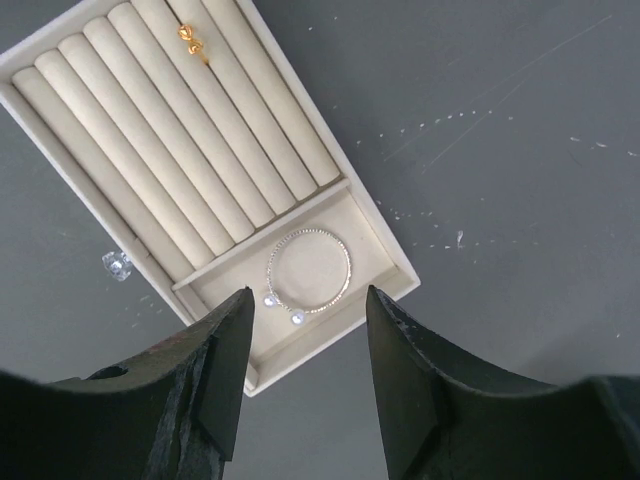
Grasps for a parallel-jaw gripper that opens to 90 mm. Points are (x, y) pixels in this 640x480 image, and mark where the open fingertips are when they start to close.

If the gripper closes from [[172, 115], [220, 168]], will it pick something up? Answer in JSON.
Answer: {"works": false, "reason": "misses"}

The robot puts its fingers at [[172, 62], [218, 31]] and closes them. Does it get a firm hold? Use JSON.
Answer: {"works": true}

